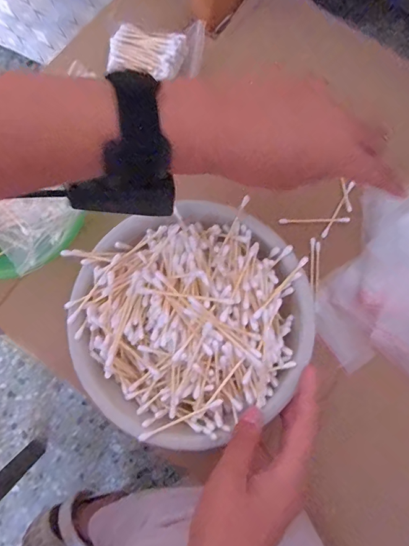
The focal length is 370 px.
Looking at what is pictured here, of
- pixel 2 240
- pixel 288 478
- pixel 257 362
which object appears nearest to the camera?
pixel 288 478

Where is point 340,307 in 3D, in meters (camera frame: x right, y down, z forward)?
(0.131, 0.033, 0.358)

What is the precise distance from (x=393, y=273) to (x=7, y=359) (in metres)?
0.767

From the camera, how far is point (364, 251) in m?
0.365

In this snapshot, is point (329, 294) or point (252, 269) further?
point (329, 294)

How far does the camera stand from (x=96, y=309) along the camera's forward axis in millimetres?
303

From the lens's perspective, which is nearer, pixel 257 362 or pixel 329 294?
pixel 257 362

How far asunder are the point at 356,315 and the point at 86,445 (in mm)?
647

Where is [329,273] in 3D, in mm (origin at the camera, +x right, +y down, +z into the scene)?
(123, 0, 368)

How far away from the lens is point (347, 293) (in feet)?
1.181

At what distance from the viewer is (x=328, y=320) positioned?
0.360m

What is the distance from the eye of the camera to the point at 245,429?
268 mm

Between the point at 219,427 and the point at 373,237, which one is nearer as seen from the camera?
the point at 219,427

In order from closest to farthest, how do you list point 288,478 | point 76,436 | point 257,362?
point 288,478, point 257,362, point 76,436

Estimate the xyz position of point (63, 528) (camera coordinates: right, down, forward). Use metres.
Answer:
(-0.205, 0.371, 0.537)

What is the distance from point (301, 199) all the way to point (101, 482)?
68.6 centimetres

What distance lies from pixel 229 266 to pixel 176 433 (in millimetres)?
137

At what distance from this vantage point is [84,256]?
0.313 meters

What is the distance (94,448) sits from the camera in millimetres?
765

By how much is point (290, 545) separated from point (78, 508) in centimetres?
37.2

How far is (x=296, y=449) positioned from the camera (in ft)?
0.829

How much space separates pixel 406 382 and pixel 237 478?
0.191 meters

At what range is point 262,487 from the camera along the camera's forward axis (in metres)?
0.245
